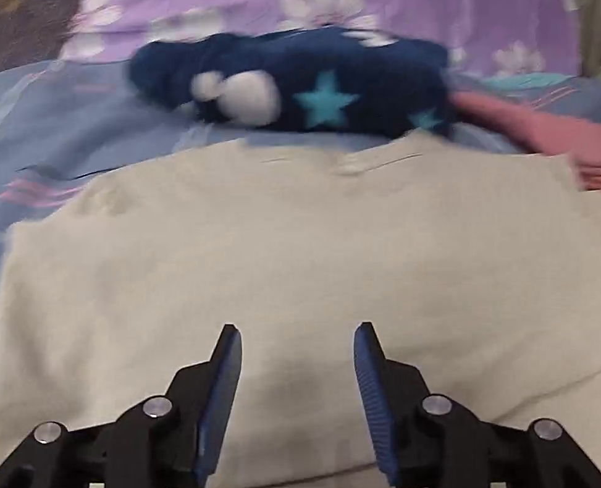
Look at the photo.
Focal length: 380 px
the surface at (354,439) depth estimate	148 mm
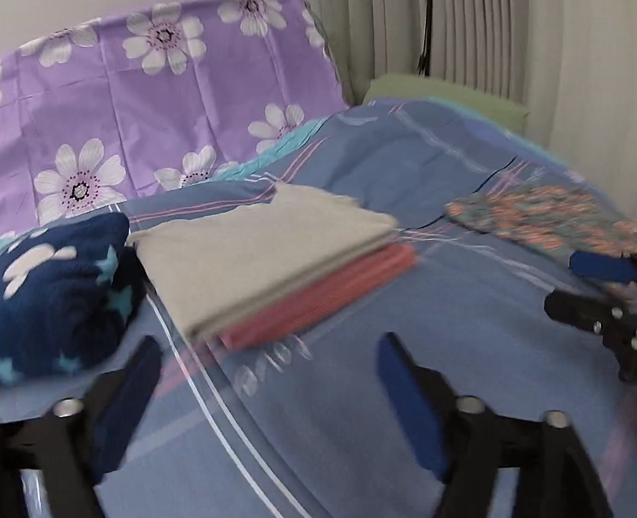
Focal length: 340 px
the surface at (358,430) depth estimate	186 mm
